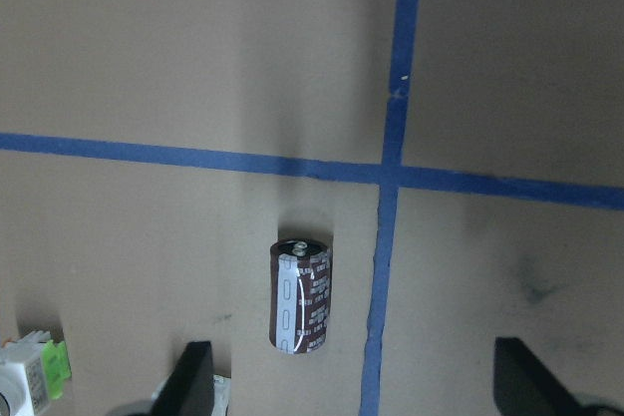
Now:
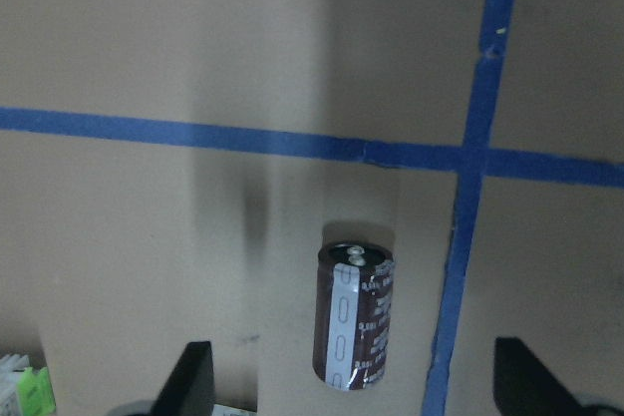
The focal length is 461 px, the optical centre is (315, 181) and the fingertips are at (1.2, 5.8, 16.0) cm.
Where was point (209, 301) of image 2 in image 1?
[192, 287]
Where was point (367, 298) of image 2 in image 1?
[304, 280]
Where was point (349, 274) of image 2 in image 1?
[289, 262]
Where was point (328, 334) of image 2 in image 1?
[276, 309]
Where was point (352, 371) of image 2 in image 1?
[296, 338]
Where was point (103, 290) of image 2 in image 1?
[109, 278]
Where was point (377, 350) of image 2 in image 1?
[315, 322]
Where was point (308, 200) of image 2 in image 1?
[266, 206]
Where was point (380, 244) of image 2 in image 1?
[320, 240]
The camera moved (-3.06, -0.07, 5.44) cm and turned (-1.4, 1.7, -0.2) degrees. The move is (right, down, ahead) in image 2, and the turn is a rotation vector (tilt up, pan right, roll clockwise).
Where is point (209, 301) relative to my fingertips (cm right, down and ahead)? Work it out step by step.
Same point in image 1: (192, 287)
Lens distortion: small
Without the rotation = (192, 287) rotated by (1.4, -1.7, 0.2) degrees = (178, 276)
Shift in x = 178 − 209 = -31 px
Pixels from centre = 178 − 315 = -137 px
Depth = (focal length × move right − pixels from centre × move ahead) ÷ shift = (461 × (-3.06) − (-137) × 5.44) ÷ (-31) = (-1410.66 − (-745.28)) ÷ (-31) = -665.38 ÷ (-31) = 21.5 cm
Right of the camera = (x − centre x) × depth ÷ focal length = (209 − 315) × 21.5 ÷ 461 = -4.9 cm
Down from the camera = (y − centre y) × depth ÷ focal length = (301 − 181) × 21.5 ÷ 461 = 5.6 cm
Offset = (right, down, depth) − fingertips = (-4.9, 5.6, 21.5) − (1.2, 5.8, 16.0) = (-6.1, -0.2, 5.5) cm
Between the fingers? no
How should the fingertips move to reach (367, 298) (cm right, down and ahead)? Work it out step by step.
Same point in image 1: (304, 280)
Lens distortion: small
Without the rotation = (304, 280) rotated by (1.4, -1.7, 0.2) degrees = (290, 268)
Shift in x = 290 − 367 = -77 px
Pixels from centre = 290 − 315 = -25 px
Depth = (focal length × move right − pixels from centre × move ahead) ÷ shift = (461 × (-3.06) − (-25) × 5.44) ÷ (-77) = (-1410.66 − (-136)) ÷ (-77) = -1274.66 ÷ (-77) = 16.6 cm
Right of the camera = (x − centre x) × depth ÷ focal length = (367 − 315) × 16.6 ÷ 461 = 1.9 cm
Down from the camera = (y − centre y) × depth ÷ focal length = (298 − 181) × 16.6 ÷ 461 = 4.2 cm
Offset = (right, down, depth) − fingertips = (1.9, 4.2, 16.6) − (1.2, 5.8, 16.0) = (0.7, -1.6, 0.6) cm
Between the fingers? maybe
